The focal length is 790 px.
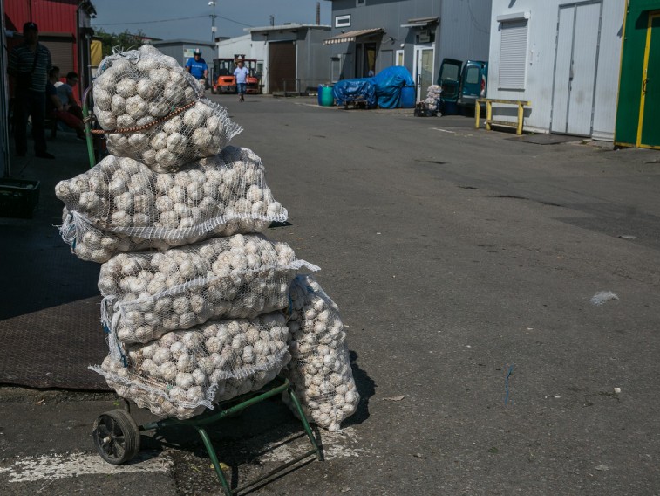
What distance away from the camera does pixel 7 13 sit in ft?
80.1

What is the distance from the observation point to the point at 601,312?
620 centimetres

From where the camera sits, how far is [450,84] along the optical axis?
1154 inches

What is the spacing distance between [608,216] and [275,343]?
7669mm

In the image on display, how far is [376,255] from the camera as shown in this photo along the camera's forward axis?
795 centimetres

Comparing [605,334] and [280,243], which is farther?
[605,334]

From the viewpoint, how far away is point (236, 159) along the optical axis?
3820mm

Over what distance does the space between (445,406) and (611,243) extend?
16.3 ft

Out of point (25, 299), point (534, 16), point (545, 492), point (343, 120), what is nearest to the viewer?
point (545, 492)

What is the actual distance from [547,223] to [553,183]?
12.7 ft

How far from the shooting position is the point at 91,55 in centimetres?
2425

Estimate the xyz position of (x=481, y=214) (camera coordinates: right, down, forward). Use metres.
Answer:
(1.98, -0.44, 10.23)

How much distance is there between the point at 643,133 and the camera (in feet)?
57.0

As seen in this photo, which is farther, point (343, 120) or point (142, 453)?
point (343, 120)

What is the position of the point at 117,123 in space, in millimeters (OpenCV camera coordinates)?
(-941, -550, 3498)

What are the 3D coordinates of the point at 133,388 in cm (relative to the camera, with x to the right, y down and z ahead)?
(-88, 63, 355)

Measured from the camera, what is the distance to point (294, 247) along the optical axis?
8.27 meters

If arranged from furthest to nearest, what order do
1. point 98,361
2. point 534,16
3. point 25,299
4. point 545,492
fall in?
1. point 534,16
2. point 25,299
3. point 98,361
4. point 545,492

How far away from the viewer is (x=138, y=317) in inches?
132

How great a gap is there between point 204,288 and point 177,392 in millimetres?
462

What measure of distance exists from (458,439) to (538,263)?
13.2 feet

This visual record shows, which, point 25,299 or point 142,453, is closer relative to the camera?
point 142,453

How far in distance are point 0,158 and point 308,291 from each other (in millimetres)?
8327
